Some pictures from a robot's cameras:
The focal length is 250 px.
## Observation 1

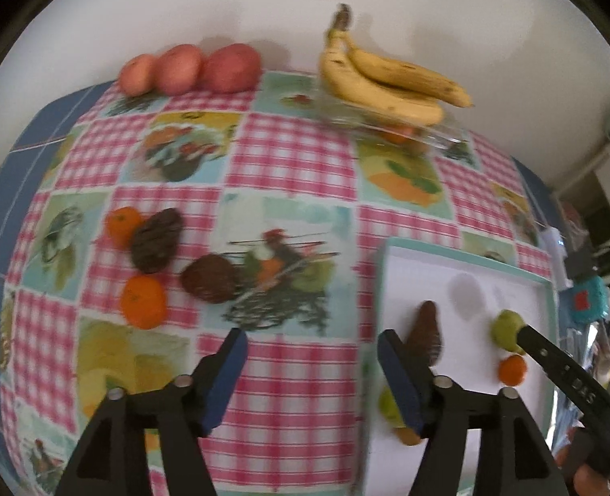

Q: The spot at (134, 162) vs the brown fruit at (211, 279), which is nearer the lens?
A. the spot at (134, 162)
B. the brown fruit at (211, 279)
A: B
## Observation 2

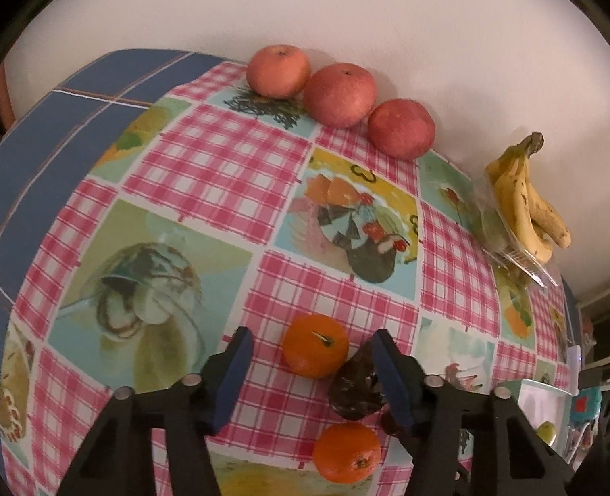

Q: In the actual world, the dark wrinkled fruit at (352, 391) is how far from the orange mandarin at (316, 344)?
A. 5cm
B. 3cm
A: B
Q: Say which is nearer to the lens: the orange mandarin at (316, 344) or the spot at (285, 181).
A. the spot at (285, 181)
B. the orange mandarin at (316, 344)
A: B
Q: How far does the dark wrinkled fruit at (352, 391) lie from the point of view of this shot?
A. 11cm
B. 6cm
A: A
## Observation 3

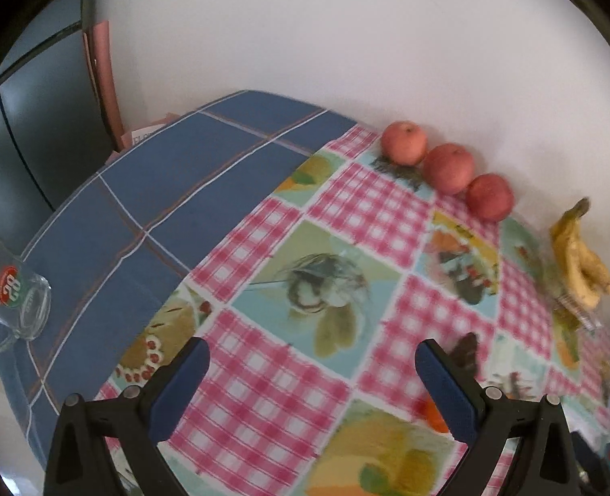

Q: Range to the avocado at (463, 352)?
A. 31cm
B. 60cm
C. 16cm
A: C
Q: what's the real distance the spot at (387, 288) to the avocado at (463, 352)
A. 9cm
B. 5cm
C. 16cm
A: A
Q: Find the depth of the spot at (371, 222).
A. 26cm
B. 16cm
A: A
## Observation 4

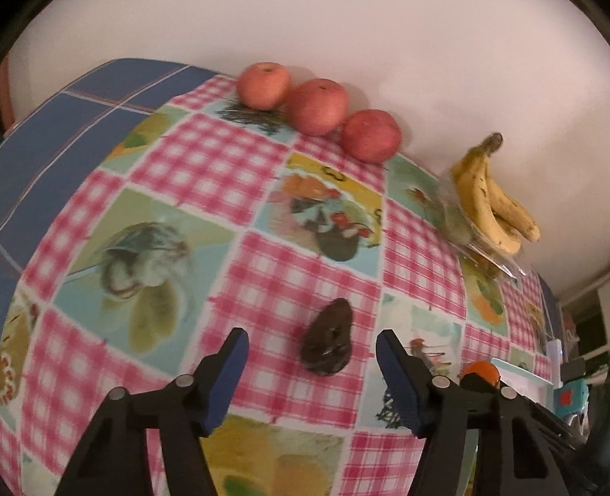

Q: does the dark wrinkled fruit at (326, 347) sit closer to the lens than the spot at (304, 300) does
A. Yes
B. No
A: A
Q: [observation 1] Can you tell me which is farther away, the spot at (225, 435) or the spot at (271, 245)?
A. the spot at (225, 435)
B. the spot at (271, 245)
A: B
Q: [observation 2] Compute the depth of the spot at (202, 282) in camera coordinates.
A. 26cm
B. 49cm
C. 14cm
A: C
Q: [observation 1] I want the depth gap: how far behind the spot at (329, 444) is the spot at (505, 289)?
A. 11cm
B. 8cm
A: B
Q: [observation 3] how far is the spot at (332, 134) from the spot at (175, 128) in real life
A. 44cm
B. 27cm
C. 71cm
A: B
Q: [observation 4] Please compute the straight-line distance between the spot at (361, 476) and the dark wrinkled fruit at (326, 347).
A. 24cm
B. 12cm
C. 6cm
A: B
